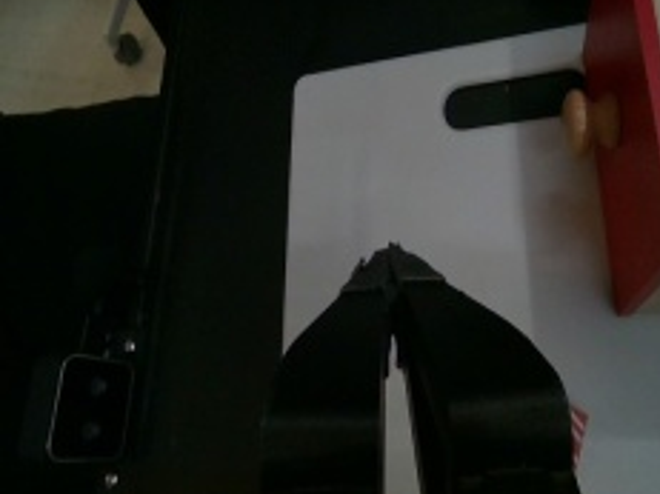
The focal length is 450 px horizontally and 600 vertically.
[request] Does the photo show a round wooden knob? Return a boolean.
[reply] True
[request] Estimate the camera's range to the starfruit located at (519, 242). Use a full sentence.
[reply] I can't answer that: there isn't a starfruit in the photo.
